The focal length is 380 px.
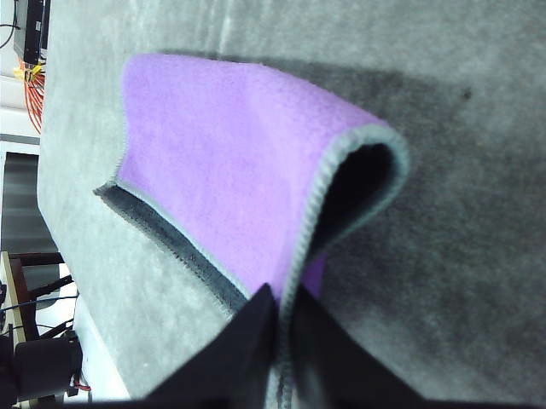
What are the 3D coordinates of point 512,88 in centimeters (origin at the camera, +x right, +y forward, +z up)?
(6.0, 10.1, 3.0)

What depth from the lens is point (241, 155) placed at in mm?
184

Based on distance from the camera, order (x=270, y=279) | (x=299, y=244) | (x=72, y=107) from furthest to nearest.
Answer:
(x=72, y=107), (x=270, y=279), (x=299, y=244)

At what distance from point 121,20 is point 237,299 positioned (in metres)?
0.30

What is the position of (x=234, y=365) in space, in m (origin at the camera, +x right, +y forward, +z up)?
(-0.009, 0.076, -0.032)

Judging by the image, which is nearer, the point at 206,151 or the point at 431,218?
the point at 431,218

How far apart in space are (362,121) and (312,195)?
2.4 centimetres

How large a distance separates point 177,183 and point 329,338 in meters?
0.17

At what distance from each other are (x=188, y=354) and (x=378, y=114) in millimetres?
186

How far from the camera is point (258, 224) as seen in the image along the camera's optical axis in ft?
0.57

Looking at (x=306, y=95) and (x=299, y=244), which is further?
(x=306, y=95)

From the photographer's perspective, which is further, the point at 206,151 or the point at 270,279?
the point at 206,151

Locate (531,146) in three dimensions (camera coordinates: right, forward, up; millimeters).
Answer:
(63, 97, 14)

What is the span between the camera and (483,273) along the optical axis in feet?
0.35

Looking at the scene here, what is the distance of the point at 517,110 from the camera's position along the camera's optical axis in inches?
3.94

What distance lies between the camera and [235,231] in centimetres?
18.9

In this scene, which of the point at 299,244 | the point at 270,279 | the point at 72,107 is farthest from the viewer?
the point at 72,107

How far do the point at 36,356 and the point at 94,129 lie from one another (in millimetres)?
251

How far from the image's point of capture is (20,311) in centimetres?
101.0

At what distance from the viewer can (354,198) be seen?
0.396 feet

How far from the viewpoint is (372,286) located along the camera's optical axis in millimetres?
133

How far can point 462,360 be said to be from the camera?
0.11 meters
